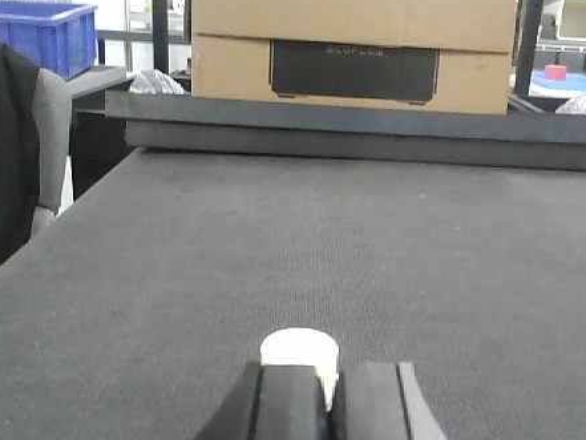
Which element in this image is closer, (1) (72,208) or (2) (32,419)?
(2) (32,419)

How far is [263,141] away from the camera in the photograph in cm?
96.5

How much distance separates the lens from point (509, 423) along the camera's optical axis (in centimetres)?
37.8

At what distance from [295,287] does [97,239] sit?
0.704 ft

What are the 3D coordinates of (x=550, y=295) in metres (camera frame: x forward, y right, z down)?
(0.537, 0.213, 0.063)

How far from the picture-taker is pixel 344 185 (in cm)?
83.3

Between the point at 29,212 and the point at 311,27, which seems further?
the point at 29,212

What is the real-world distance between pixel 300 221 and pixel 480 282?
21.5 cm

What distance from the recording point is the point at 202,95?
0.983 meters

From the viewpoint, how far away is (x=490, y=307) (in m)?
0.516

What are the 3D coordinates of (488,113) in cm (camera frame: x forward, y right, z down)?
(93.5, 28.1, -15.3)

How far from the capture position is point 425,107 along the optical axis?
97.3 cm

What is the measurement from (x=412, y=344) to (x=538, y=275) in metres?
0.177

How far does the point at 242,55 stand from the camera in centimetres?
96.2

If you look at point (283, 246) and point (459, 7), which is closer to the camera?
point (283, 246)

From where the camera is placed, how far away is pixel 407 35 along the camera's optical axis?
948 mm

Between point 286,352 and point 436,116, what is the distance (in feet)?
2.102

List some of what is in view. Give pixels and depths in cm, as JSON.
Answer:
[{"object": "belt", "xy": [439, 263], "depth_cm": 59.6}]
